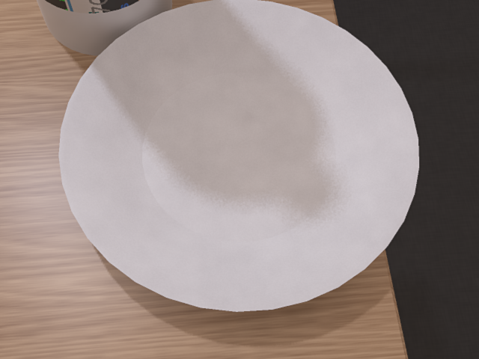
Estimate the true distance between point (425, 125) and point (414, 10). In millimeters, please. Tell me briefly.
Just about 352 mm.

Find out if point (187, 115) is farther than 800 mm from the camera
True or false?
false

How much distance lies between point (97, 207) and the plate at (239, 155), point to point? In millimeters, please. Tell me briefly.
Best guess: 88 mm.

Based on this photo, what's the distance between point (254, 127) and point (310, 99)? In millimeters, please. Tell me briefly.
42 mm

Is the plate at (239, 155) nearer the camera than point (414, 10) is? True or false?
true

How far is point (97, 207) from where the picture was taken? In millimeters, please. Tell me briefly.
Approximately 316 mm.

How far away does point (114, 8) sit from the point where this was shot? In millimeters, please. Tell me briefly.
348 mm.

